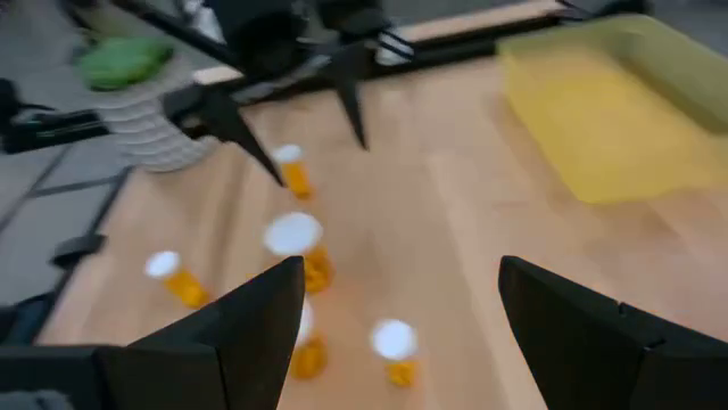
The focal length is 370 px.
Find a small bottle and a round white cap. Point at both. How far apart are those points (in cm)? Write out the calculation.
Small bottle: pixel (393, 335), depth ≈ 23.8 cm
Round white cap: pixel (294, 231), depth ≈ 31.0 cm
Difference in the image plane ≈ 10.0 cm
Depth difference = 31.0 − 23.8 = 7.2 cm
Total distance = √(difference in the image plane² + depth difference²) = √(10.0² + 7.2²) = 12.3 cm
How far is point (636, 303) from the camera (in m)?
0.285
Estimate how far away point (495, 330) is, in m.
0.289
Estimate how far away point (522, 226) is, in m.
0.353
